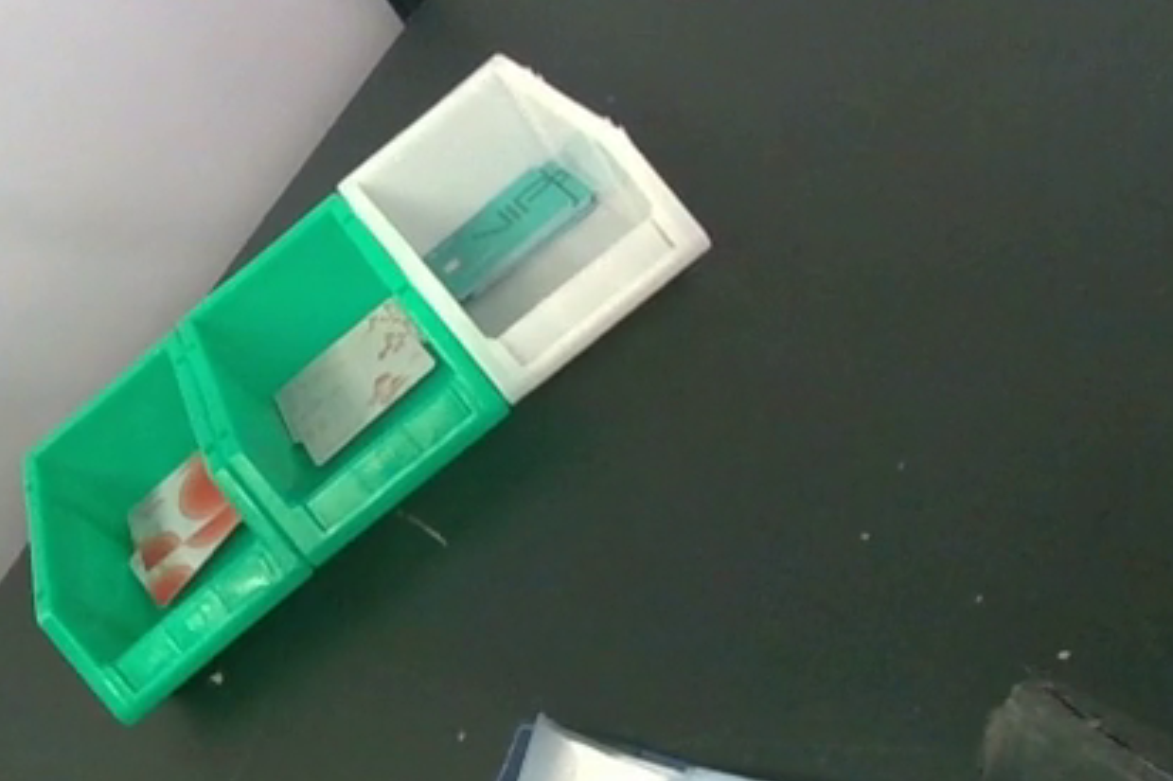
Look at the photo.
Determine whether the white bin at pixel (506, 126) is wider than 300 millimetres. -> No
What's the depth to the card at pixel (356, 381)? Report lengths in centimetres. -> Close to 63.2 centimetres.
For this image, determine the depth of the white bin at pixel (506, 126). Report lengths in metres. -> It's about 0.645 metres away.
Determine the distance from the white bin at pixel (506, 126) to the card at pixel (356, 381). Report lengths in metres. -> Best guess: 0.172 metres.
